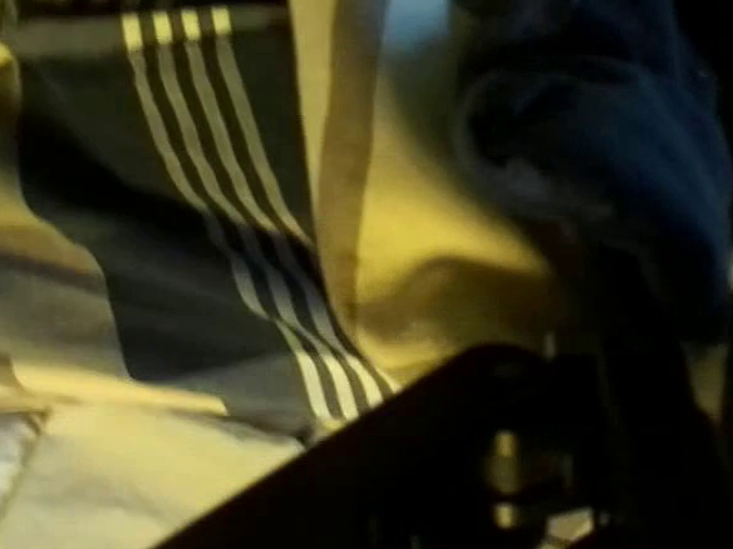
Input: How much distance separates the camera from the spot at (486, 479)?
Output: 12.1 cm.
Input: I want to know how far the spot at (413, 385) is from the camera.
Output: 11.8 cm.
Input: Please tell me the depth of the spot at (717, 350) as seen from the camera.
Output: 13.2 cm.
